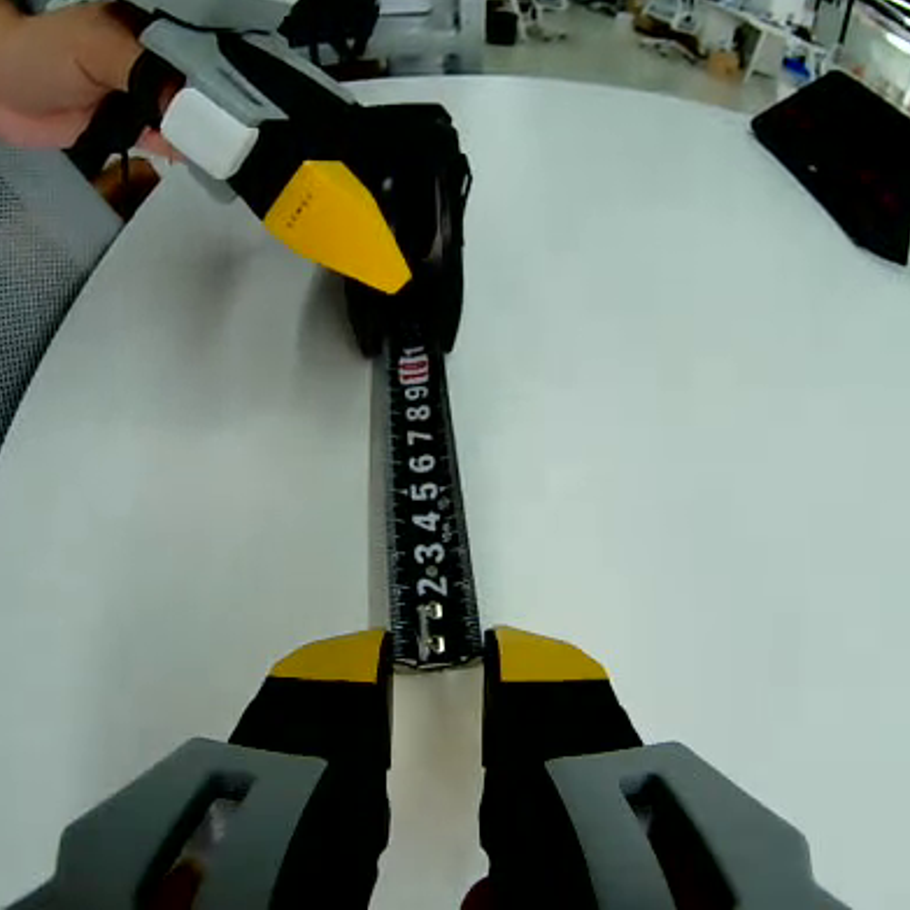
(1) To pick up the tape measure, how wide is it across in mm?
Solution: 20 mm
